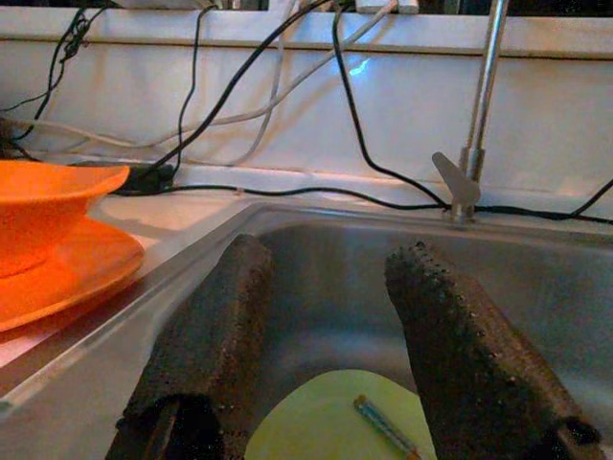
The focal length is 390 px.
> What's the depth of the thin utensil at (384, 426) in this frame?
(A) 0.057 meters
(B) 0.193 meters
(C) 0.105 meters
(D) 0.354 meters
(D)
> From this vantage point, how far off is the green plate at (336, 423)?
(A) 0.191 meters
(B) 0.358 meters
(B)
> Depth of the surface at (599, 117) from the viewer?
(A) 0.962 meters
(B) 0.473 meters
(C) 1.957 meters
(B)
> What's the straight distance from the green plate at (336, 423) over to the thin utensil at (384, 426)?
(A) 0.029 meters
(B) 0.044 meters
(B)
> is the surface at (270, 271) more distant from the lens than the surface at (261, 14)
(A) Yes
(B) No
(B)
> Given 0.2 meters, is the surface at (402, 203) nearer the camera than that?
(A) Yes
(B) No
(B)
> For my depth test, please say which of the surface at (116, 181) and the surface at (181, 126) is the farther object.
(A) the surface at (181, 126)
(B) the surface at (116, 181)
(A)
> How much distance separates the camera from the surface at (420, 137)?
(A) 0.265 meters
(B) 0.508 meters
(B)
